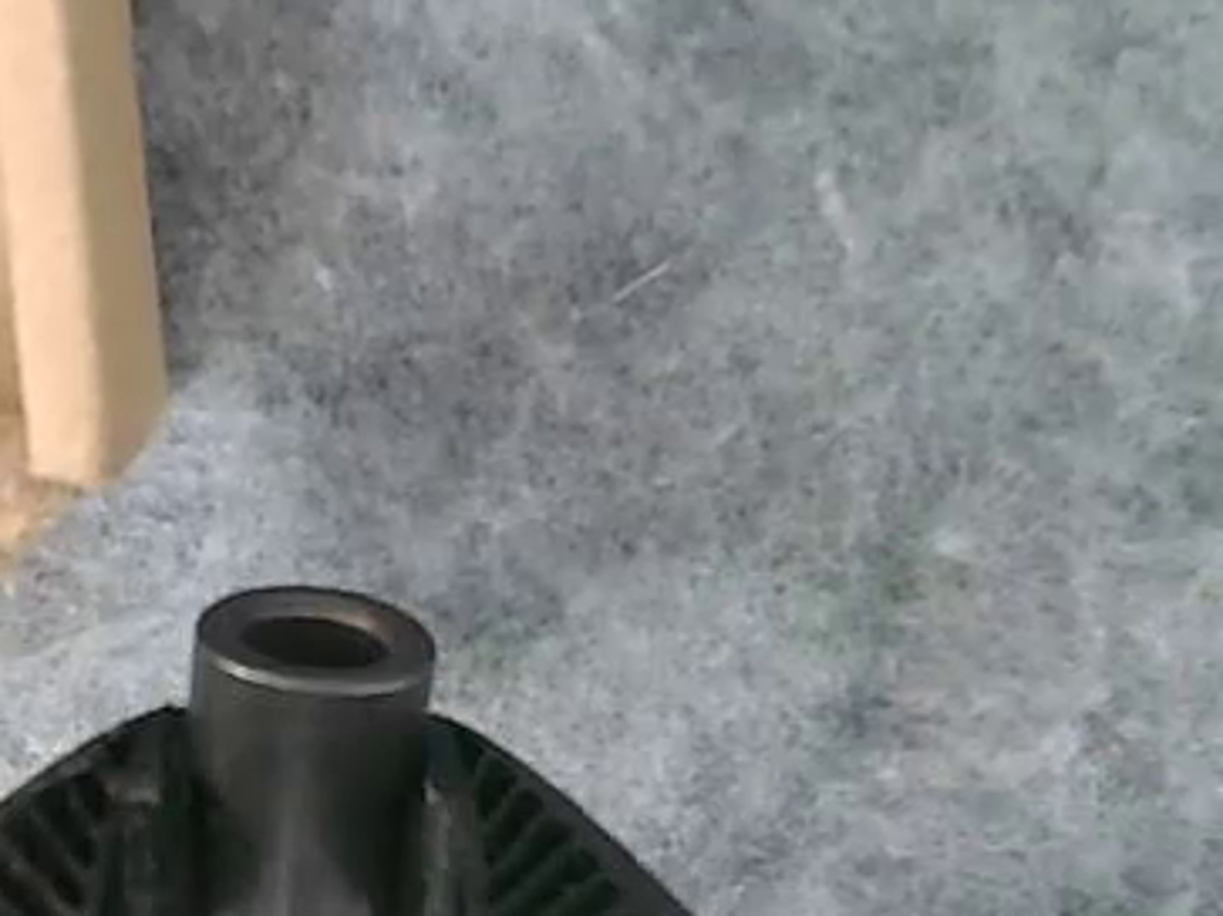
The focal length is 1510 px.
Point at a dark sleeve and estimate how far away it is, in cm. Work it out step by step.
Position in the image: (301, 823)
Edges: (206, 828), (421, 842)
Span in the image = sqrt((421 - 206)^2 + (842 - 828)^2) = 215 px
Real span: about 1.7 cm
Depth = focal length * real span / span in the image = 1510 * 1.7 / 215 = 11.9 cm
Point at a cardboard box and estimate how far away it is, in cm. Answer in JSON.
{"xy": [55, 116], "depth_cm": 10.8}
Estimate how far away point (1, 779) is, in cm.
15.5
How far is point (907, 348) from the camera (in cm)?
14.3
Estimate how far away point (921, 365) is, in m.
0.143
